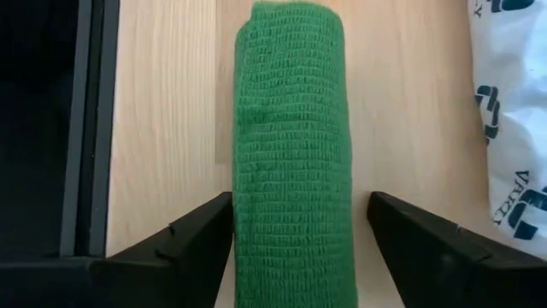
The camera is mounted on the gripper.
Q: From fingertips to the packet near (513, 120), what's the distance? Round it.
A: 7 cm.
